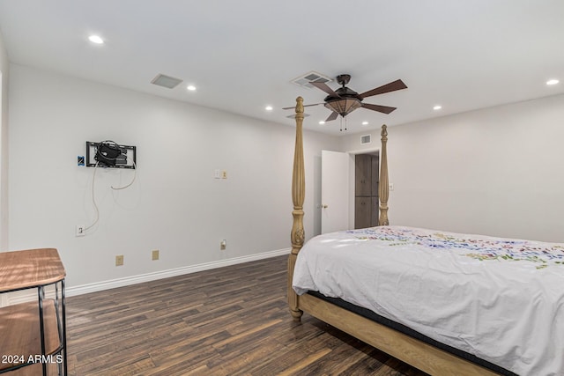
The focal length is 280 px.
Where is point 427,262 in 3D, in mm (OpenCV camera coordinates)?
(920, 473, 1794)

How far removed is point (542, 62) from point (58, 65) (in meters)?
4.68

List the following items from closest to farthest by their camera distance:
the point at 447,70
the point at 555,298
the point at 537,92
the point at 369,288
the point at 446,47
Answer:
the point at 555,298
the point at 369,288
the point at 446,47
the point at 447,70
the point at 537,92

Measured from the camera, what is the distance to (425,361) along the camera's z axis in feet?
5.59

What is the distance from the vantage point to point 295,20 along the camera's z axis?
206 centimetres

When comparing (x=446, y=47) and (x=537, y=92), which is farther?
(x=537, y=92)

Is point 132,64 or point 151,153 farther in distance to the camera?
point 151,153

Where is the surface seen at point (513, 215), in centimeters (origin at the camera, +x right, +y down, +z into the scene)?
(312, 37, 383)

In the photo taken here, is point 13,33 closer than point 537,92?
Yes

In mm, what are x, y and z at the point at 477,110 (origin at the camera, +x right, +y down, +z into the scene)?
(2846, -1131, 4145)

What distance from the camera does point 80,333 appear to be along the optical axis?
7.64 feet

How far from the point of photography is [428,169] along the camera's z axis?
4.68 metres

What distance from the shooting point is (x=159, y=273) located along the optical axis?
12.2ft

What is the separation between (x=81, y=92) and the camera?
3.17 meters

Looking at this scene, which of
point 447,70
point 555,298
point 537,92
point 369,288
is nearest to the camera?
point 555,298

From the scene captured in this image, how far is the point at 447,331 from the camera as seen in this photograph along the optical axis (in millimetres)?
1570

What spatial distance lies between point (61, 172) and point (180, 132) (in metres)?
1.43

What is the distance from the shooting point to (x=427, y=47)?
243 centimetres

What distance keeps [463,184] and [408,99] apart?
164 centimetres

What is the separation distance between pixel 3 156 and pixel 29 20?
127 cm

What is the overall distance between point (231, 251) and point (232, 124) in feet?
6.53

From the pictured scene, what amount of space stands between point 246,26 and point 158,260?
9.87 feet

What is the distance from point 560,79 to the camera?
3.04 metres
